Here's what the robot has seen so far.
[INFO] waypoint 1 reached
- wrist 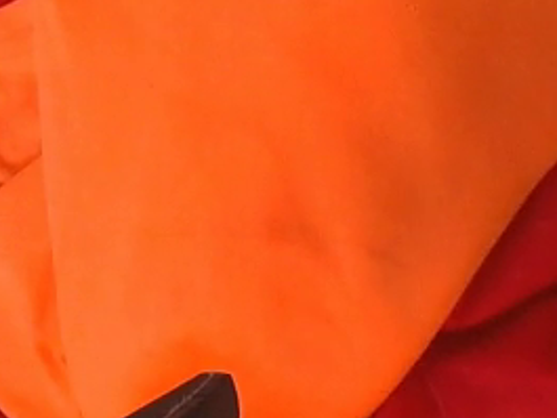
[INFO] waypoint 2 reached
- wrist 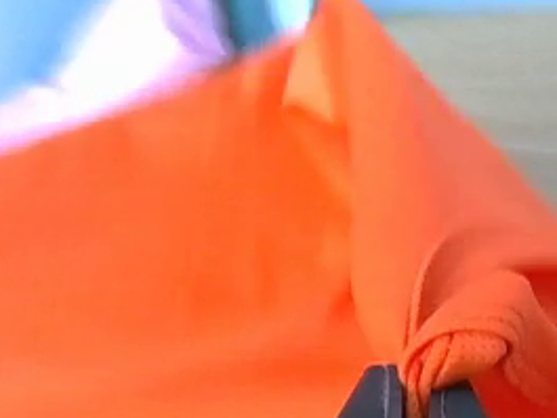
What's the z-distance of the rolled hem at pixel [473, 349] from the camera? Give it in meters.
0.121 meters
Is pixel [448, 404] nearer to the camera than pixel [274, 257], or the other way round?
pixel [448, 404]
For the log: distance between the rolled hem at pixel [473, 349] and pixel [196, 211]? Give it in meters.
0.157 meters
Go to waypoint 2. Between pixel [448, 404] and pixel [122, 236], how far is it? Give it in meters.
0.176 meters
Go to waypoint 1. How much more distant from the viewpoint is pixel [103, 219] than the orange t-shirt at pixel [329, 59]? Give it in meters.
0.052 meters
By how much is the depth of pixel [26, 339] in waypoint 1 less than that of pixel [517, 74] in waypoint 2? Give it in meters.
0.287 meters
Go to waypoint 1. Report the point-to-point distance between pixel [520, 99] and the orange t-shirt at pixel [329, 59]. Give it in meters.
0.050 meters
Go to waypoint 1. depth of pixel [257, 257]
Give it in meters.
0.232 meters
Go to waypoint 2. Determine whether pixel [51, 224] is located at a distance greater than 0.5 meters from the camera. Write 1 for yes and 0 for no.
0
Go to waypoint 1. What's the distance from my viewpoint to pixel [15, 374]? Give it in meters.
0.329 meters
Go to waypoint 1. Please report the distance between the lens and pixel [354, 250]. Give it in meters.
0.211 meters
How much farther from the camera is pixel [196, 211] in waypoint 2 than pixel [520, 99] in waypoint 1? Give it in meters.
0.082 meters
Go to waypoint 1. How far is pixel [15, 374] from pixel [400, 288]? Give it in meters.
0.183 meters
